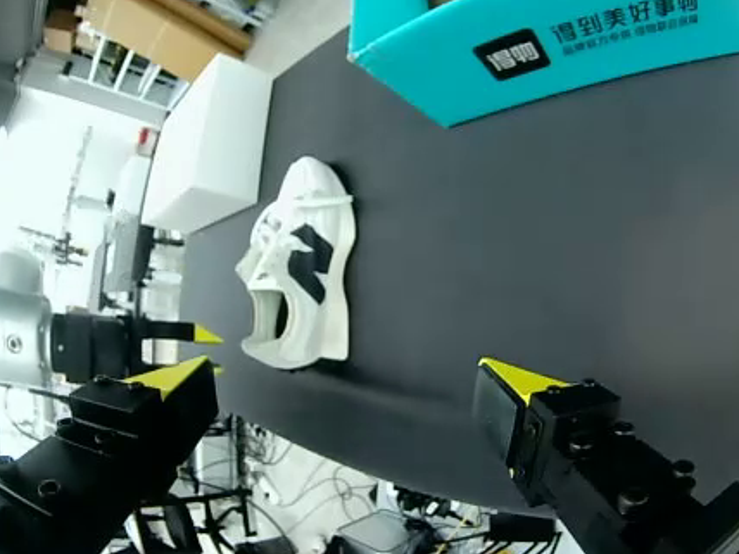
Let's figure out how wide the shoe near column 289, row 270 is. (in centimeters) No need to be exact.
13 cm
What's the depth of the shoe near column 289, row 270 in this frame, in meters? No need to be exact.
0.43 m
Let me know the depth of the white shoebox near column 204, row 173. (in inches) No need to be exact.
24 in
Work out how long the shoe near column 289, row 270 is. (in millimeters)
280 mm
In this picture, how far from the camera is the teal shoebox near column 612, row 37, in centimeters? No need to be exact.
21 cm
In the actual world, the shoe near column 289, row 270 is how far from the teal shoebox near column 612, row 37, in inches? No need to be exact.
16 in
